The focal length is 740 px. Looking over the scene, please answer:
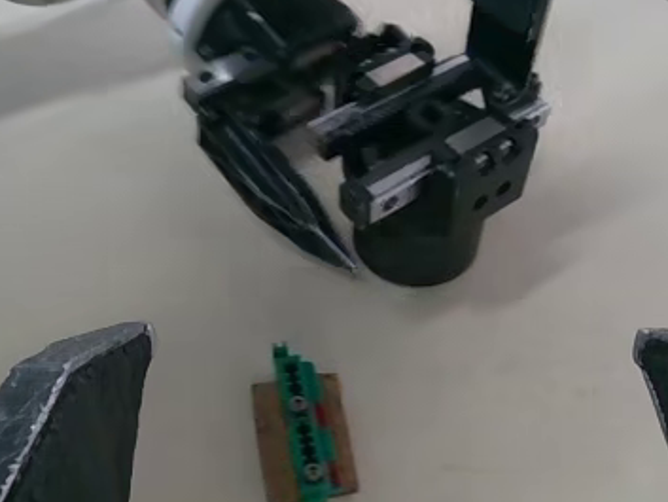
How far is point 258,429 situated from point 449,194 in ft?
0.28

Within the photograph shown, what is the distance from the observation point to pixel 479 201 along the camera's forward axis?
0.23 meters

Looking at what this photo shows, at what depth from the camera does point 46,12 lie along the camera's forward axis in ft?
1.17

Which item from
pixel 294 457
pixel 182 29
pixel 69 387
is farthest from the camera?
pixel 182 29

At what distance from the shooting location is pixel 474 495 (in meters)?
0.20

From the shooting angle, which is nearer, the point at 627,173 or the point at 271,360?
the point at 271,360

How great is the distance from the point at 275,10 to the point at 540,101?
0.09m

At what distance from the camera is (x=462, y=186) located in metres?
0.21

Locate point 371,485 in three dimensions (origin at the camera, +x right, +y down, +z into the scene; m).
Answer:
(0.011, 0.064, 0.201)

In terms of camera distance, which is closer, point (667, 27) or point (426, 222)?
point (426, 222)

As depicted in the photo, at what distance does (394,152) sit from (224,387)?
86mm

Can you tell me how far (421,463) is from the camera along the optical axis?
0.21 metres

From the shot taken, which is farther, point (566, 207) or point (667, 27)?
point (667, 27)

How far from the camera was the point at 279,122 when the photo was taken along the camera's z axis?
0.25 m

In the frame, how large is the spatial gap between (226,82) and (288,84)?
2.0cm

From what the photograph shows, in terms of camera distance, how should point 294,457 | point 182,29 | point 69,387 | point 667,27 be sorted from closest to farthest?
point 69,387, point 294,457, point 182,29, point 667,27

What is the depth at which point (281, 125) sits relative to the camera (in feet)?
0.82

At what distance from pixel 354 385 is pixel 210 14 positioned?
13.0 cm

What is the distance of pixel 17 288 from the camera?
0.811 ft

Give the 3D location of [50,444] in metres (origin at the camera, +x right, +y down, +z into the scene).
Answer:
(-0.026, 0.018, 0.068)

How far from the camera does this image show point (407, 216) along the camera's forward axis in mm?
226

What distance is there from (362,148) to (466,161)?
0.03 m

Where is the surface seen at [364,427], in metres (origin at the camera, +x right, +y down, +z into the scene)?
(0.009, 0.051, 0.213)
